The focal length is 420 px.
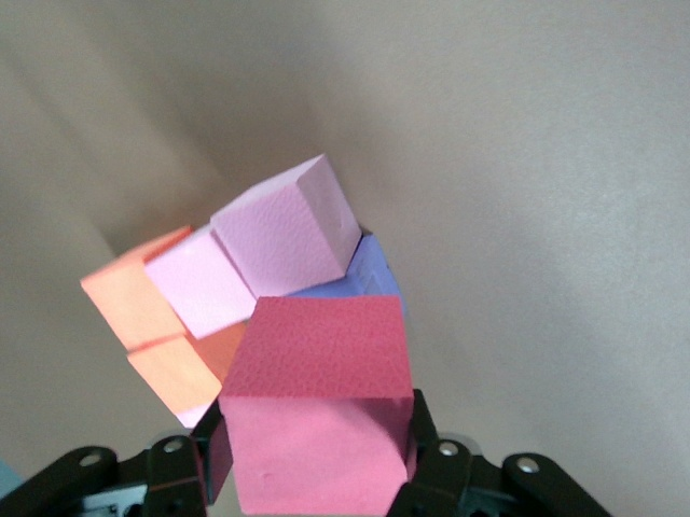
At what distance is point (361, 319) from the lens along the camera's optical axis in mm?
157

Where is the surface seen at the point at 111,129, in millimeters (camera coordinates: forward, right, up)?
(295, -169, 95)

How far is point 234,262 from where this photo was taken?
253 mm

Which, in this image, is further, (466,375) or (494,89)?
(466,375)

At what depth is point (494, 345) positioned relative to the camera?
12.06 inches

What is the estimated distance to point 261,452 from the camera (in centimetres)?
13.5

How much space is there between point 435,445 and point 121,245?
31.4 cm

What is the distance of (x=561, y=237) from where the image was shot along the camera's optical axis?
261mm

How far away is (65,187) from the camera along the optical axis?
1.070 feet

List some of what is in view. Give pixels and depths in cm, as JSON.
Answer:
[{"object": "matte red foam cube", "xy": [319, 425], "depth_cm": 12.9}]

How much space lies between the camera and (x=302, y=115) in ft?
0.86

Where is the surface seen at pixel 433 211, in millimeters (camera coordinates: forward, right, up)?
(271, 56, 33)

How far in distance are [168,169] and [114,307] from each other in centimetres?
10.5

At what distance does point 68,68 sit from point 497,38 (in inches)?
10.90

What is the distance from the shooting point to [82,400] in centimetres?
44.3

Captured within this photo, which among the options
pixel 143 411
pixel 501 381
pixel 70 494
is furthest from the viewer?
pixel 143 411

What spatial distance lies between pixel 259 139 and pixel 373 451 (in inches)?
8.34

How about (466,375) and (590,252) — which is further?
(466,375)
